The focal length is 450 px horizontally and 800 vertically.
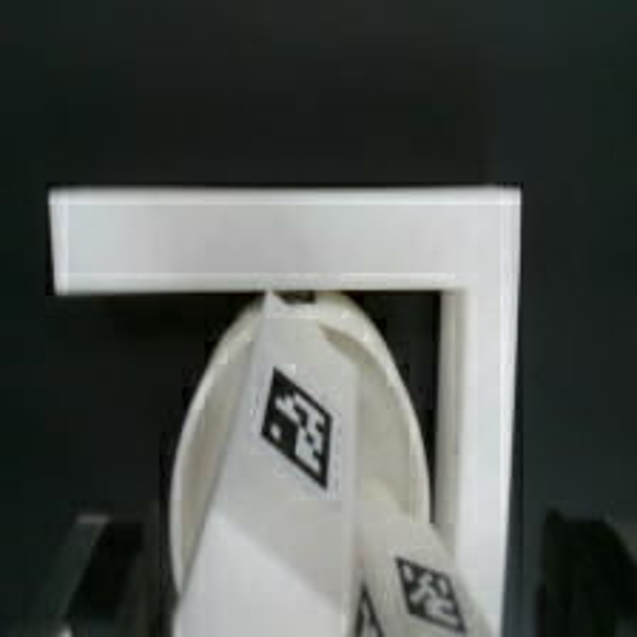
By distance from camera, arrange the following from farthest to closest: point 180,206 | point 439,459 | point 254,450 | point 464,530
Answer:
1. point 439,459
2. point 464,530
3. point 180,206
4. point 254,450

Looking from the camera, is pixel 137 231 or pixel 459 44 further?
pixel 459 44

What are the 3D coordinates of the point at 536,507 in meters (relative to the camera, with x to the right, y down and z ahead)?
(0.100, 0.052, 0.213)

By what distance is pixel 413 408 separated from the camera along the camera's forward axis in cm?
20.5

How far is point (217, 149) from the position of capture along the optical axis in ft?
0.618

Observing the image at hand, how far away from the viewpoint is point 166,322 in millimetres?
195

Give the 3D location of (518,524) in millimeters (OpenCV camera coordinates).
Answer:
(93, 56, 213)

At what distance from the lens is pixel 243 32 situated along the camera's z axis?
0.185 m

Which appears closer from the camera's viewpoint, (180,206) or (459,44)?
(180,206)

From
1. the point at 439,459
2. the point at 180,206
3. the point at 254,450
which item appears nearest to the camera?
the point at 254,450

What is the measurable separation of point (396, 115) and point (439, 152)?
21 mm

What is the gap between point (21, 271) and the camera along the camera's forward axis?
0.190 m

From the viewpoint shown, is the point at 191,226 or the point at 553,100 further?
the point at 553,100

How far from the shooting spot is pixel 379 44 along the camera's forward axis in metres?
0.187

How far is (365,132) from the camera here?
191 millimetres

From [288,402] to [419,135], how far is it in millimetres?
99

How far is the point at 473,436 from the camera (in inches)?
6.94

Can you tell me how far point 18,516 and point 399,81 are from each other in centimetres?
19.9

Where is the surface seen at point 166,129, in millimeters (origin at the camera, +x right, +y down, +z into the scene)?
(-65, -43, 187)

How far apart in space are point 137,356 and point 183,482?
0.041 m

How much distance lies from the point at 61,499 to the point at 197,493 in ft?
0.216

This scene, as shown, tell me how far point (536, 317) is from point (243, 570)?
0.157 m

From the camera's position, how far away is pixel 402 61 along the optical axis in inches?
7.42
